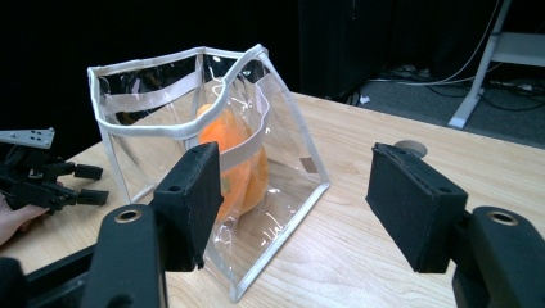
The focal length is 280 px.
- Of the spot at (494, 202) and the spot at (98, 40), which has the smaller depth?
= spot at (494, 202)
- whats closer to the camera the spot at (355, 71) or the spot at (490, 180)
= spot at (490, 180)
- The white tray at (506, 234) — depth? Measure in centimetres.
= White tray not found.
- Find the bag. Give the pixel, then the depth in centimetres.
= (160, 128), 19.4 cm
